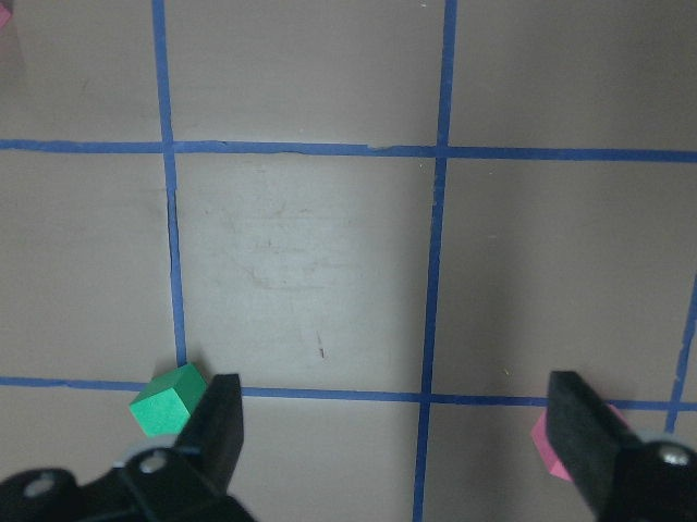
From the lens, the spot at column 191, row 166 is about 45.2 cm away.
The spot at column 408, row 149 and the spot at column 90, row 109 sit about 27.9 cm from each other.
The spot at column 90, row 109 has a depth from the camera of 44.3 cm.
The spot at column 543, row 363 and the spot at column 191, row 166 are 37.5 cm apart.
Looking through the camera, the spot at column 447, row 238 is about 46.0 cm away.
Relative to the camera, the spot at column 543, row 363 sits at a depth of 48.6 cm.
